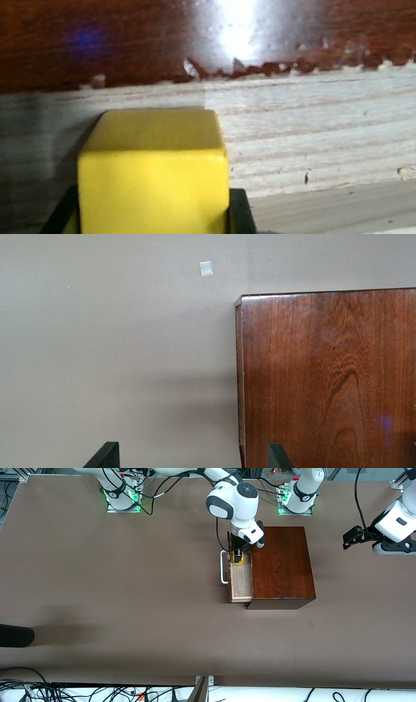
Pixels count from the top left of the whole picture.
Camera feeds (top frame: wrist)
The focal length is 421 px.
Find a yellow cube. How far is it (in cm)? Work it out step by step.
Location: (154, 197)
Opposite edges: (78, 198), (229, 196)
Span in the image = sqrt((229 - 78)^2 + (198 - 196)^2) = 151 px
Actual span: about 4.9 cm
Depth = focal length * actual span / span in the image = 421 * 4.9 / 151 = 13.7 cm
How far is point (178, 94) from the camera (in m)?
0.19
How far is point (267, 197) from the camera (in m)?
0.20
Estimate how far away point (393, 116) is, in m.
0.21
